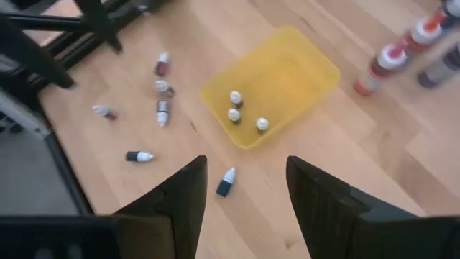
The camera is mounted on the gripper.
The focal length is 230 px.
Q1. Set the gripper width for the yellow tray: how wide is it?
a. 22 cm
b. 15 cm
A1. b

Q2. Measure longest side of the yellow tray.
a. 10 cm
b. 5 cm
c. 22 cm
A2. c

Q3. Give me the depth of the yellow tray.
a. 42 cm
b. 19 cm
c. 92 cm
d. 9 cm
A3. a

